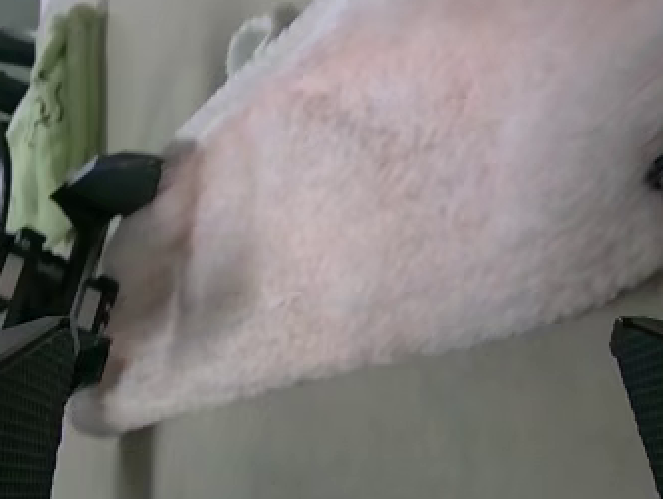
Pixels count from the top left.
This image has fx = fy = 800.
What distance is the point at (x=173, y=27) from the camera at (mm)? It's about 413 mm away.
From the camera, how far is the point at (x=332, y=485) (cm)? Around 24.2 cm.
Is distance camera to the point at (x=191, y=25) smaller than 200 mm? Nope
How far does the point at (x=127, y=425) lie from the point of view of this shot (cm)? About 37.9 cm from the camera.
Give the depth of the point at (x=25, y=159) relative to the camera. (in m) The depth is 0.554 m.
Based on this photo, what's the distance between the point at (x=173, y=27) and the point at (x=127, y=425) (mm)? approx 207 mm
